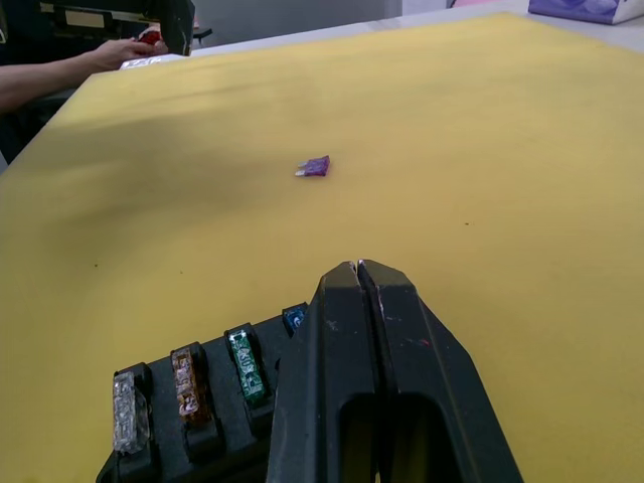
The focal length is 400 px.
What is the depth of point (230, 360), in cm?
10.8
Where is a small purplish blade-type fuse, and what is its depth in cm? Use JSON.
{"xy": [131, 437], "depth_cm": 9.1}
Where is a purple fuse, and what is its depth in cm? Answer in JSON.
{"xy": [316, 166], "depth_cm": 22.5}
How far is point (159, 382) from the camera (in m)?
0.106
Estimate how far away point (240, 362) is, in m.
0.103
